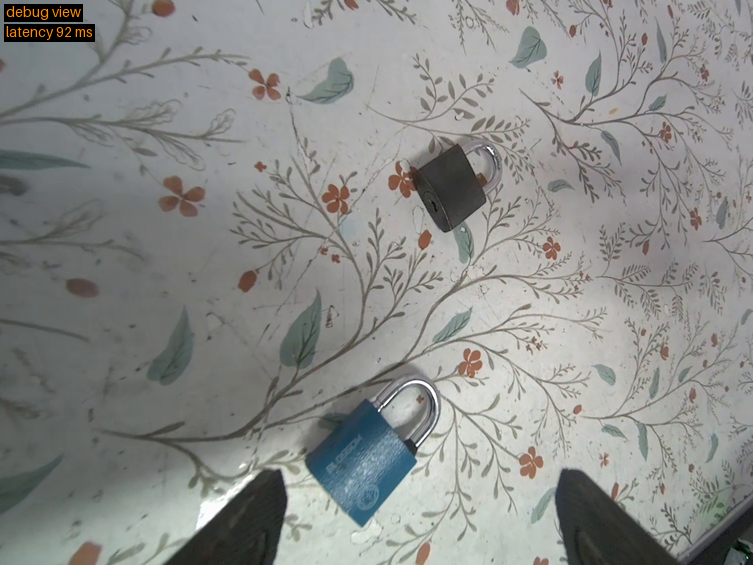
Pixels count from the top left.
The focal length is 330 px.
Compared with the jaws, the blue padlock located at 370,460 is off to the left.
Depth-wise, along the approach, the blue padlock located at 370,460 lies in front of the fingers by 3.7 centimeters.
